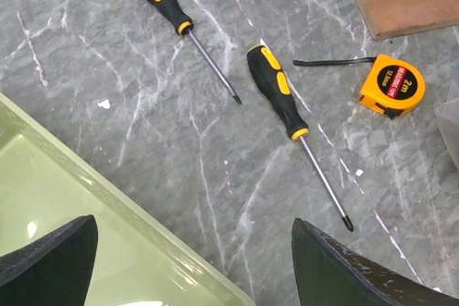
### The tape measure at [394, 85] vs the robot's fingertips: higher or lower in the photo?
higher

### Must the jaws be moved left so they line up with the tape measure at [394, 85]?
no

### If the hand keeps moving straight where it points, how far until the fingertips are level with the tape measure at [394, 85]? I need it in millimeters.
about 238 millimeters

